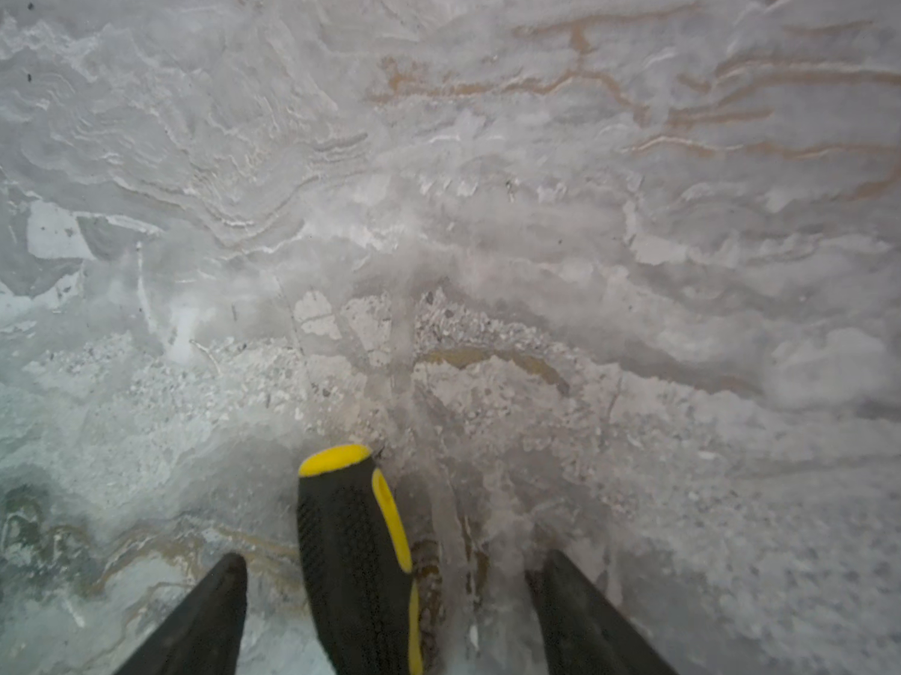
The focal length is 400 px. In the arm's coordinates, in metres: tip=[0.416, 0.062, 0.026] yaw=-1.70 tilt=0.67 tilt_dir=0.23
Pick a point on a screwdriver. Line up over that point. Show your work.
Screwdriver: pixel (353, 553)
Going straight down, the gripper lands at: (388, 574)
Offset right in the picture ~ -0.006 m
Offset up in the picture ~ 0.006 m
Picture right, in the arm's axes = (cos(yaw), sin(yaw)) = (cos(-1.70), sin(-1.70)) = (-0.129, -0.992)
Picture up, in the arm's axes = (-sin(yaw), cos(yaw)) = (0.992, -0.129)
Move = offset right * picture right + offset up * picture up = -0.006 * (-0.129, -0.992) + 0.006 * (0.992, -0.129) = (0.007, 0.005) m
Goal = tip + move = (0.416, 0.062) + (0.007, 0.005) = (0.423, 0.067) m
Length of the move = sqrt(0.007**2 + 0.005**2) = 0.009 m
Lined up to begin with (within 0.02 m)? 0.009 < 0.02, so yes
